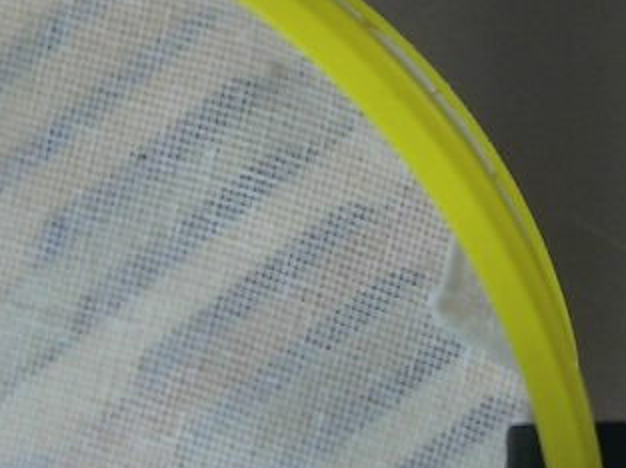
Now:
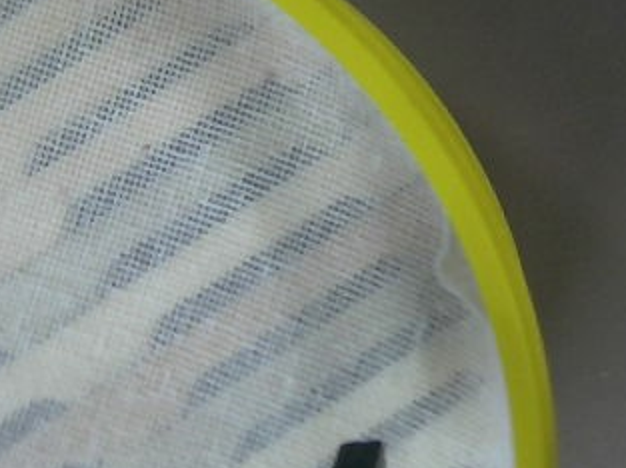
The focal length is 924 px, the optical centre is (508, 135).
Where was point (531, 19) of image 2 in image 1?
out of view
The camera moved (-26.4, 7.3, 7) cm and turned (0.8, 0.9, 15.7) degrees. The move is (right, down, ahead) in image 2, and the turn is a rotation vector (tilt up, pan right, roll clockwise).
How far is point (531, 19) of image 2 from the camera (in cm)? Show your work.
Match in image 1: out of view, so can't triangulate
Depth by eye ≈ 26.5 cm
